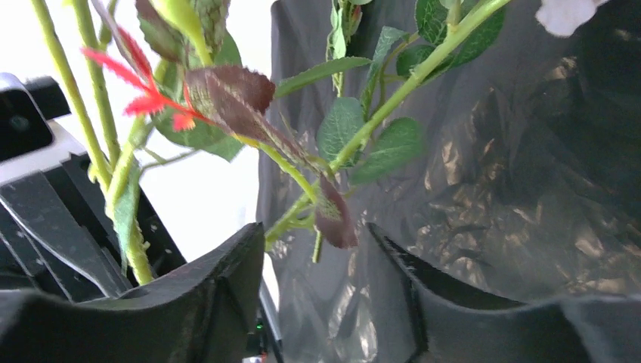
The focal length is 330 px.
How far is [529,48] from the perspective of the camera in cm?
17.6

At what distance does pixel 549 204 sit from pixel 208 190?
732 millimetres

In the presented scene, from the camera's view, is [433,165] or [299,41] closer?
[433,165]

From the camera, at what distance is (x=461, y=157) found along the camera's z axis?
0.216 m

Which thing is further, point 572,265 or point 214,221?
point 214,221

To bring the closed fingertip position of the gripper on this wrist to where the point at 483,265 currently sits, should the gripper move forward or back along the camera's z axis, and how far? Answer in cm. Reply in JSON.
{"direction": "forward", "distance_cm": 5.1}

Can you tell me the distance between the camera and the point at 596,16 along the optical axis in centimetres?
14.9

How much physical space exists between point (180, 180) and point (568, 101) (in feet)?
2.425

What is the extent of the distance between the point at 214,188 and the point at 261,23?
1.272ft

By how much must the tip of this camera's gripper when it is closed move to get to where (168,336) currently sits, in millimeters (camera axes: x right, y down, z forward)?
(-18, 2, -102)

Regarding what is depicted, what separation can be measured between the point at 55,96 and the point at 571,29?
0.282 metres

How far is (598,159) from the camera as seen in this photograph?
14.8cm

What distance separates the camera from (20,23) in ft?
1.742

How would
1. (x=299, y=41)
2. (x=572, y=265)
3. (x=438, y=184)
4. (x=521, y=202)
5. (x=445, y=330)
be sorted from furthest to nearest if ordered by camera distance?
(x=299, y=41), (x=438, y=184), (x=521, y=202), (x=572, y=265), (x=445, y=330)

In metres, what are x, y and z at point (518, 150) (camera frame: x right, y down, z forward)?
(0.110, -0.018, 0.181)

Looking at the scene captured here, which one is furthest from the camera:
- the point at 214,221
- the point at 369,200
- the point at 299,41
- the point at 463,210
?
the point at 214,221

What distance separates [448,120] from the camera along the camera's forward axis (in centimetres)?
22.7

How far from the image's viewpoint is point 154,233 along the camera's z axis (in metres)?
0.206

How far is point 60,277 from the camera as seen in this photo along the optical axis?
17.4 cm

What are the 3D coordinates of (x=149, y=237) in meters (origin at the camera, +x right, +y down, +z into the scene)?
(-0.107, 0.033, 0.203)

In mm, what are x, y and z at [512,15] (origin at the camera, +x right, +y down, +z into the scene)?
(110, -96, 185)

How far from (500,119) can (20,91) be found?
0.271 metres

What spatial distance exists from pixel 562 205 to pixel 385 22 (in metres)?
0.214

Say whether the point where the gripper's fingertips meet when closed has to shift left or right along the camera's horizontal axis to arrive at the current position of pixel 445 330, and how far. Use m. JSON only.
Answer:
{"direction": "right", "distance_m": 0.021}

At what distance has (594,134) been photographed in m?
0.149

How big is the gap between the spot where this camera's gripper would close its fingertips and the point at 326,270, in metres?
0.262

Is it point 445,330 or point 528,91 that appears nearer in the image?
point 445,330
